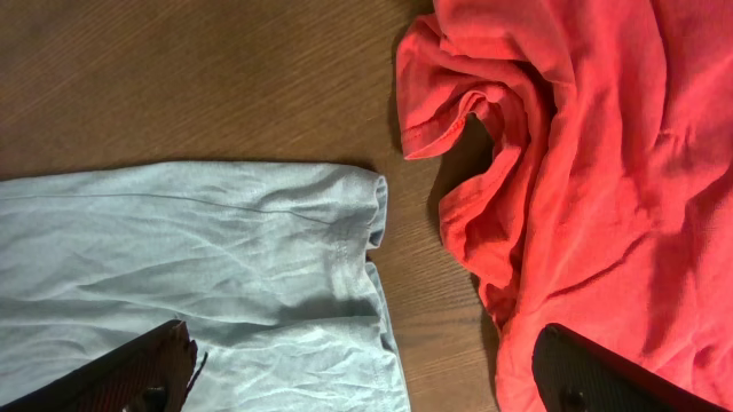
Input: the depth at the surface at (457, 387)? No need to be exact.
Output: approximately 28 cm
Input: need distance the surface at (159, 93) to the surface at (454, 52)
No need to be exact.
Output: approximately 19 cm
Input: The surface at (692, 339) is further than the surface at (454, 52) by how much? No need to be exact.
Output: approximately 3 cm
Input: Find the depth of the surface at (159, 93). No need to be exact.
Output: approximately 25 cm
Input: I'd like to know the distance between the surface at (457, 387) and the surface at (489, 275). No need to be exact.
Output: approximately 10 cm
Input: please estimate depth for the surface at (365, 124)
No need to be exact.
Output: approximately 24 cm
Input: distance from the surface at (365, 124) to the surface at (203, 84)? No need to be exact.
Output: approximately 11 cm
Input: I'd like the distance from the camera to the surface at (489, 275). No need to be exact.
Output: approximately 23 cm
